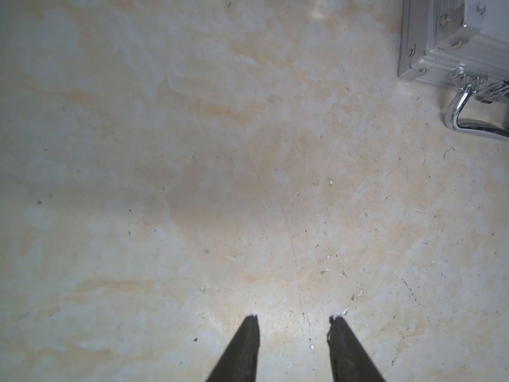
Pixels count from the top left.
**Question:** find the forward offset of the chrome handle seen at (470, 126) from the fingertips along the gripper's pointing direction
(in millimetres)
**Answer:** 162mm

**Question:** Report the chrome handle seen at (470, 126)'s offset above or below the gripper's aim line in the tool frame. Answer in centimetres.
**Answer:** up: 4.8cm

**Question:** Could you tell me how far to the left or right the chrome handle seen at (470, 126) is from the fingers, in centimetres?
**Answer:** right: 19.2cm

